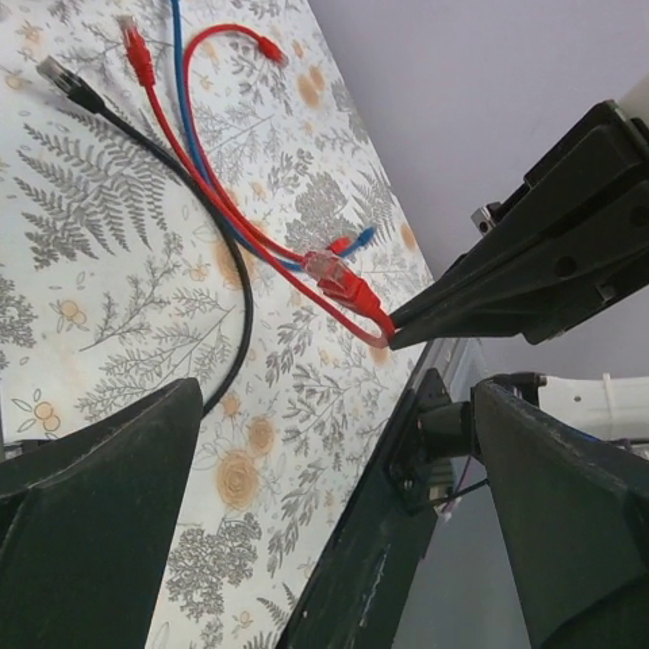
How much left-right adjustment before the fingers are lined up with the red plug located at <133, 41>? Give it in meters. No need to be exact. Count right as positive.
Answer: -0.15
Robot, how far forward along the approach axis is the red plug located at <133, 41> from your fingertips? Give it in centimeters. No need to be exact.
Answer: 32
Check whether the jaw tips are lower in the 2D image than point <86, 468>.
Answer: no
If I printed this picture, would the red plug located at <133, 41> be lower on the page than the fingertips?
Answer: no
